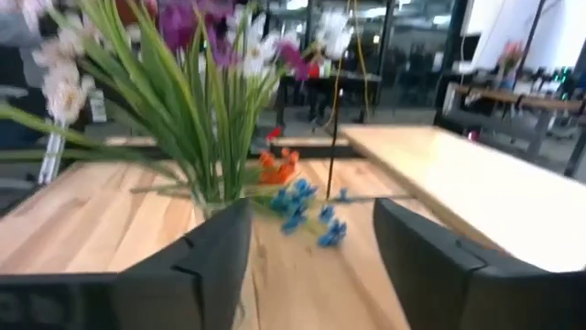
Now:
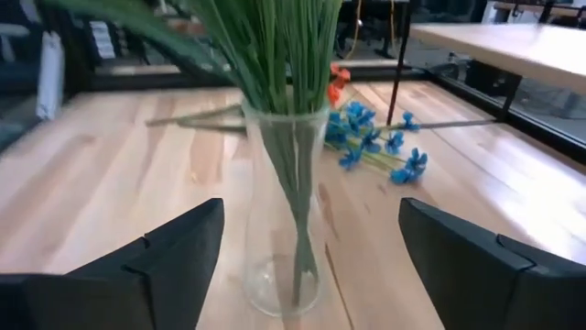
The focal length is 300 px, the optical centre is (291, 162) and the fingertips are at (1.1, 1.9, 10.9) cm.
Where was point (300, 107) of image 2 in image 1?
[228, 197]
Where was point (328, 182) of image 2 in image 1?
[268, 244]
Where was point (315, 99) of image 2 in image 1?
[236, 193]
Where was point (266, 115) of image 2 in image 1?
[206, 204]
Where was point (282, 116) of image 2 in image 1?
[217, 204]
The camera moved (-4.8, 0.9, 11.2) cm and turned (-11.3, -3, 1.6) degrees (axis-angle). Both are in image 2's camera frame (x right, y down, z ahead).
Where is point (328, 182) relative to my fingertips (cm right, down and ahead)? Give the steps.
Same point in image 1: (268, 244)
Lens distortion: small
Corrected for the turn = (268, 244) rotated by (11.3, 3, -1.6) degrees = (286, 183)
Parallax in x = 286 − 328 = -42 px
Pixels from centre = 286 − 291 = -5 px
Depth = (focal length × move right − pixels from centre × move ahead) ÷ parallax = (300 × (-4.8) − (-5) × 11.2) ÷ (-42) = (-1440 − (-56)) ÷ (-42) = -1384 ÷ (-42) = 33.0 cm
Right of the camera = (x − centre x) × depth ÷ focal length = (328 − 291) × 33.0 ÷ 300 = 4.1 cm
Down from the camera = (y − centre y) × depth ÷ focal length = (182 − 162) × 33.0 ÷ 300 = 2.2 cm
Offset = (right, down, depth) − fingertips = (4.1, 2.2, 33.0) − (1.1, 1.9, 10.9) = (3.0, 0.3, 22.1) cm
Would the fingertips close on that exact spot? no
